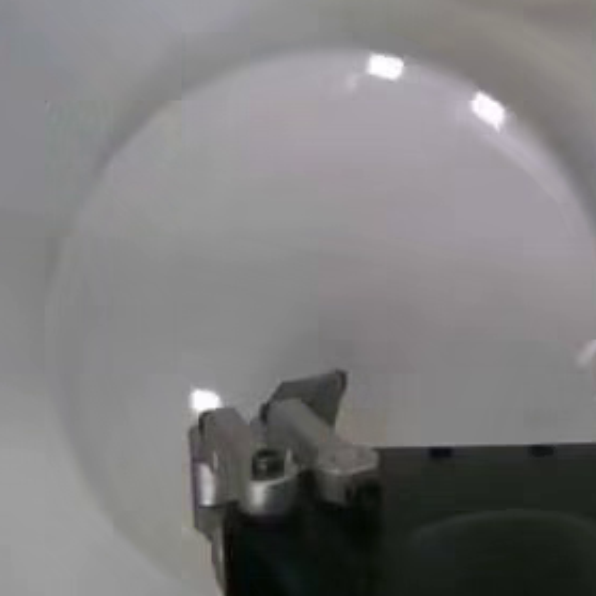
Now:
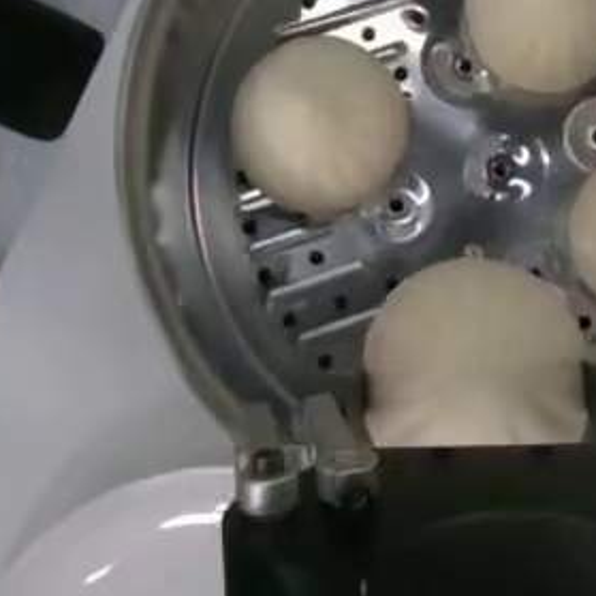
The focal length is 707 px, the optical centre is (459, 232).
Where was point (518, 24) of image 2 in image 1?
out of view
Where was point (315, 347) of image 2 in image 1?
out of view
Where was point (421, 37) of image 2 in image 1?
out of view
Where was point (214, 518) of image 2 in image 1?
[306, 126]
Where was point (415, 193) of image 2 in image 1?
out of view
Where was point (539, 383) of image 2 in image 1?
out of view
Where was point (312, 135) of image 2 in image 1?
out of view
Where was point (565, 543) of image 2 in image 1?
on the gripper
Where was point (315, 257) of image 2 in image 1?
out of view
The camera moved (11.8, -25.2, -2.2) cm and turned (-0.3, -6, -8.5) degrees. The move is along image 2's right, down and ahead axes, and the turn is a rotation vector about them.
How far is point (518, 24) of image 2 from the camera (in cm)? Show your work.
Same point in image 1: out of view, so can't triangulate
Depth by eye ≈ 29.8 cm
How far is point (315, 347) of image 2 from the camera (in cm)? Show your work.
Same point in image 1: out of view, so can't triangulate
Depth by eye ≈ 32.0 cm
